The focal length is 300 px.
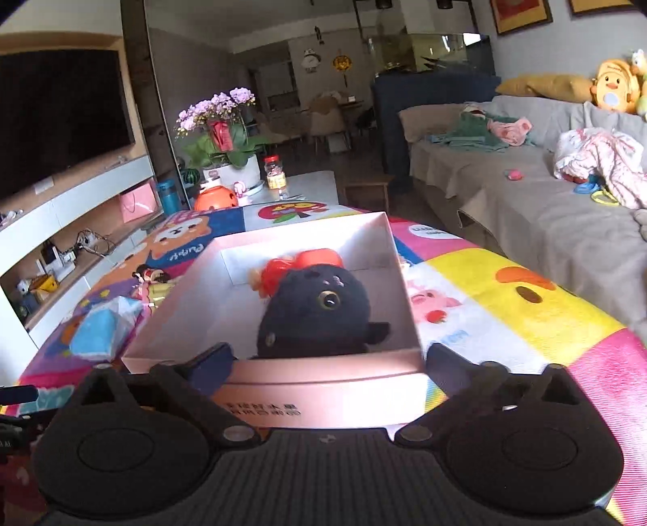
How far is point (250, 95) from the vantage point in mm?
1103

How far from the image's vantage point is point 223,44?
3718mm

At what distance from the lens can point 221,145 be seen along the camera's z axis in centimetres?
116.5

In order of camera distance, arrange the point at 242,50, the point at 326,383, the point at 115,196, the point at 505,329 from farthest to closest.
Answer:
the point at 242,50 > the point at 115,196 > the point at 505,329 > the point at 326,383

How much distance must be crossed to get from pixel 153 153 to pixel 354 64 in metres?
3.720

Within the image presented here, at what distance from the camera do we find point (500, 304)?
241mm

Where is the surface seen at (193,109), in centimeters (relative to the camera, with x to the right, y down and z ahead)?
(-61.5, -74.5, 112.7)

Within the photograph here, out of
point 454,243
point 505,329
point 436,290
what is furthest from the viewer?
point 454,243

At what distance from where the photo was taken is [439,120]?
1663mm

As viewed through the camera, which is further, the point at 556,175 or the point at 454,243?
the point at 556,175

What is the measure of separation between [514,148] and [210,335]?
1470mm

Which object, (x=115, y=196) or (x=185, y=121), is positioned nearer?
(x=185, y=121)

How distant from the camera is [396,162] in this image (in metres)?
2.037

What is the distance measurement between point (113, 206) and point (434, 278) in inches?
103.64

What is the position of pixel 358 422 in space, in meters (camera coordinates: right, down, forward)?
(0.016, 0.079, 0.147)

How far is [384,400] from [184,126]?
134.9 centimetres

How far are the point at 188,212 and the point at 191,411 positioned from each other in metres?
0.709

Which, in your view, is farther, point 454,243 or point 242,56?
point 242,56

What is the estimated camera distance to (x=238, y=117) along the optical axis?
1.172m

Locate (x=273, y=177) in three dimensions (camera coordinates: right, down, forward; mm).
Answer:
(-242, -419, 1267)

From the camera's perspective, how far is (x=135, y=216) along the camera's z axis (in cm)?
217.1

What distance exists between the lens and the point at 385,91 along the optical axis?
179.4cm

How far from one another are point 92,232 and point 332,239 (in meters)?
2.344
